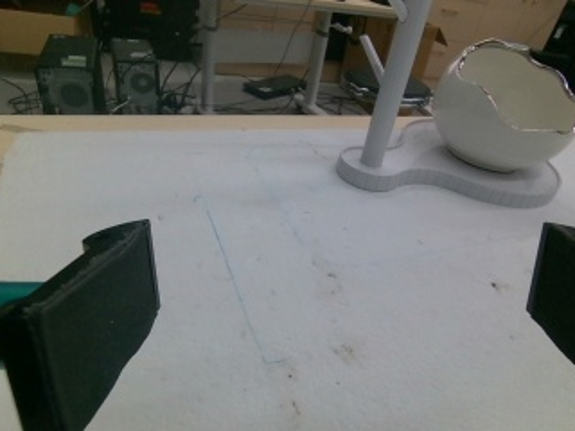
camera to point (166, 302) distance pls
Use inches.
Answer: 8.3 in.
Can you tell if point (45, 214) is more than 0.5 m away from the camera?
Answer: No.
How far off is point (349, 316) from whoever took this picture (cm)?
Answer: 22.0 cm.
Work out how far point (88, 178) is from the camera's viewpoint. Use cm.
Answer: 29.3 cm.
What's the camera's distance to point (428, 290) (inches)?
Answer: 9.7 in.
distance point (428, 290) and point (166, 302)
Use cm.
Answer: 16.0 cm.
